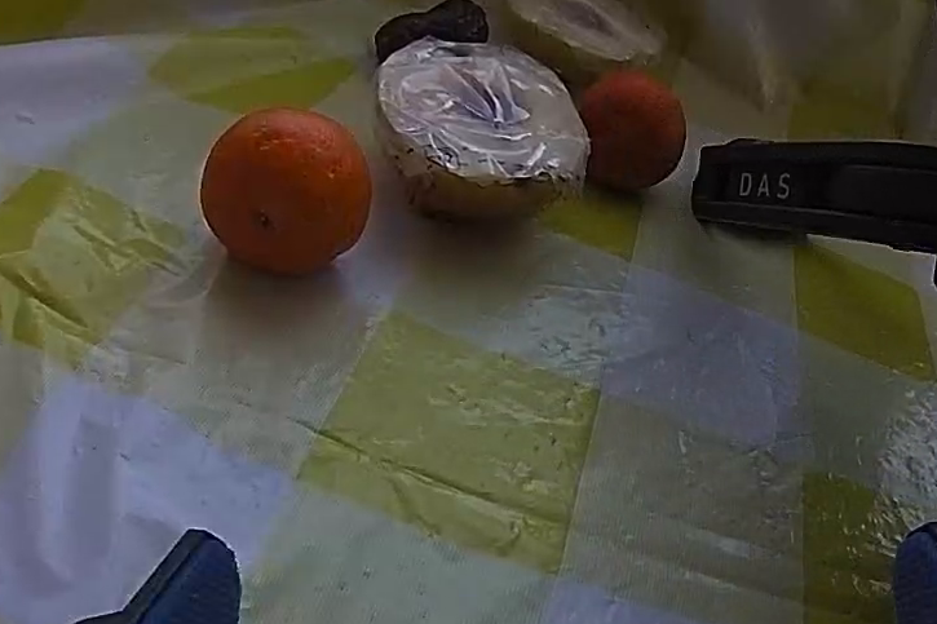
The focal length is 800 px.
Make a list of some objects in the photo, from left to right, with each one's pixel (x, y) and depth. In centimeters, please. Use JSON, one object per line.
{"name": "reddish-brown round fruit", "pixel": [284, 191], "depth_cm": 17.2}
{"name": "plastic-wrapped cut fruit", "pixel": [469, 131], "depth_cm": 21.2}
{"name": "reddish-brown round fruit", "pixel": [635, 123], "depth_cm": 25.3}

